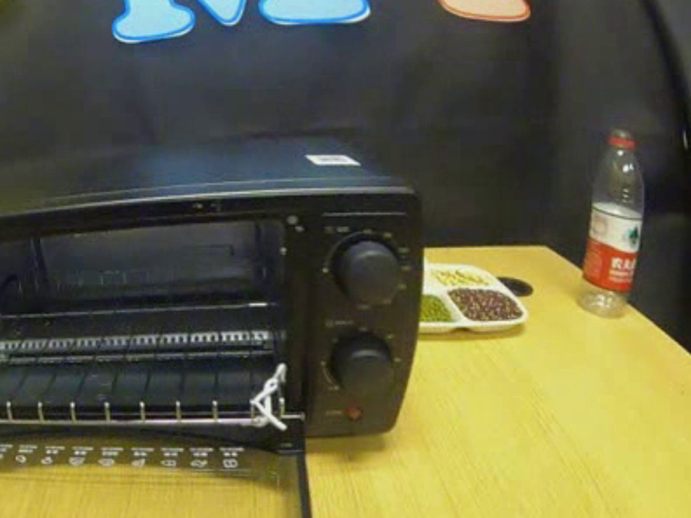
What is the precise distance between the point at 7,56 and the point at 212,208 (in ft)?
1.886

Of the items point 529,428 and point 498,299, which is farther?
point 498,299

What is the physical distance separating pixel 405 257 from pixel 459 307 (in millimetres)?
303

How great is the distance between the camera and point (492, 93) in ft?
2.701

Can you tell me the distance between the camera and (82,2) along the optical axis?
0.646m

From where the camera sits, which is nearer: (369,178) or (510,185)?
(369,178)

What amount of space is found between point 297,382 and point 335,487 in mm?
87

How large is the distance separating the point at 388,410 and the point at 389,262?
130 mm

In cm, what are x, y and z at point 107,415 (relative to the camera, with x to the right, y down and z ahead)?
(-15.5, 12.0, 33.4)

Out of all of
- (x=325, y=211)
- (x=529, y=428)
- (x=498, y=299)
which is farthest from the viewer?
(x=498, y=299)

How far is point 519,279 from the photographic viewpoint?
2.557ft

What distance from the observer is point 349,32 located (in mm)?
749

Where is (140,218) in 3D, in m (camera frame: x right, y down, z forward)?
(-0.111, -0.027, 0.296)

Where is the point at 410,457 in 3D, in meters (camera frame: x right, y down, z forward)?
(0.057, 0.160, 0.395)

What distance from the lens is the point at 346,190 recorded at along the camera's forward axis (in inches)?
12.85

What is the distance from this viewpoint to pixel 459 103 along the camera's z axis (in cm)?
81.7

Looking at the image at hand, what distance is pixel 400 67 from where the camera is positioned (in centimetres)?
78.2

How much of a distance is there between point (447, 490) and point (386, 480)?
47 mm

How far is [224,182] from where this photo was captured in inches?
13.36

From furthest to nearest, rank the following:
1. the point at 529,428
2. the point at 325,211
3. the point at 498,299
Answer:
1. the point at 498,299
2. the point at 529,428
3. the point at 325,211

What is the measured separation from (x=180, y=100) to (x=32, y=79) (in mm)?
208

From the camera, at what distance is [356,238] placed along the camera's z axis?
0.334 m

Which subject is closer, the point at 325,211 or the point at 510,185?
the point at 325,211
